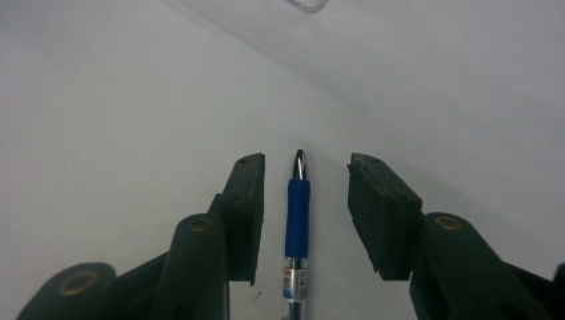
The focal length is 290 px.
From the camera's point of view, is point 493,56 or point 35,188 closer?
point 493,56

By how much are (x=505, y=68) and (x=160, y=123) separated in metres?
0.19

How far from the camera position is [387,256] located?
0.240 feet

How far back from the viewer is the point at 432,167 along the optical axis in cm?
14.9

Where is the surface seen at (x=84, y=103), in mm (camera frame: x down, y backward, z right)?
(-35, -181, -124)

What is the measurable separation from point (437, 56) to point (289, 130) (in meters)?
0.09

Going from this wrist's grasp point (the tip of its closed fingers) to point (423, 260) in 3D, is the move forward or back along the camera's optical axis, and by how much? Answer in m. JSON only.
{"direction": "back", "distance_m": 0.047}

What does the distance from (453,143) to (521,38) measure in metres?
0.07

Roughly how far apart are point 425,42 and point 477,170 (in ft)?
0.24

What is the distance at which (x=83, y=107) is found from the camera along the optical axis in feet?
0.59

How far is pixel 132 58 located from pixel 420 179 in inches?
7.21

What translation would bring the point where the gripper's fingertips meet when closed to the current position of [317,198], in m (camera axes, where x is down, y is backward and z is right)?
(0.014, -0.042, 0.010)

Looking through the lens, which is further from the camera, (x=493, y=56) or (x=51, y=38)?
(x=51, y=38)

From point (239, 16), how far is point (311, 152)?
93 millimetres

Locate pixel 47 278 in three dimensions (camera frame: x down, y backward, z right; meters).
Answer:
(0.071, -0.173, -0.141)

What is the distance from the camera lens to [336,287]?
0.15 m

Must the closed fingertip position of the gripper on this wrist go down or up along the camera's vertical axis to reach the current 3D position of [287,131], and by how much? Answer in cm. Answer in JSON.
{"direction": "up", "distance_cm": 2.2}

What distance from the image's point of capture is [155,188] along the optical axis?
0.17 meters

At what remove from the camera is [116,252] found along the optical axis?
16.8cm

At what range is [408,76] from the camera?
0.510 feet

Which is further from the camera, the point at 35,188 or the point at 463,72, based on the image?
the point at 35,188

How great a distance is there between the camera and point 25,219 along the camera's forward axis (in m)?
0.18

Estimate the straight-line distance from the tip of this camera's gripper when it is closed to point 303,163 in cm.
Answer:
4.3

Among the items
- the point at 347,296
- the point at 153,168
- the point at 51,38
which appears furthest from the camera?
the point at 51,38

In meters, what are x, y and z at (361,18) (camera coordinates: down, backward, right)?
(-0.080, -0.163, 0.045)

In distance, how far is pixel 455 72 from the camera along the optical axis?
0.500ft

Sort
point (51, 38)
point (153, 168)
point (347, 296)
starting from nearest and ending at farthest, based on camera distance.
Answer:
1. point (347, 296)
2. point (153, 168)
3. point (51, 38)
